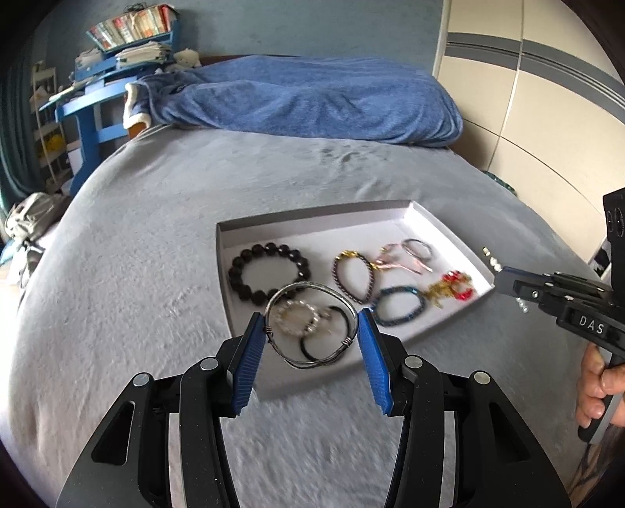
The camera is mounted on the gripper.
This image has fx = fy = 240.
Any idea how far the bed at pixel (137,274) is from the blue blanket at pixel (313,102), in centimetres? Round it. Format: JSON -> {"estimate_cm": 81}
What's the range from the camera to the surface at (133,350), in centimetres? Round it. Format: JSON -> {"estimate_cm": 16}
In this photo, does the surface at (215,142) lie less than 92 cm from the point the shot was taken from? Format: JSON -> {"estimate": true}
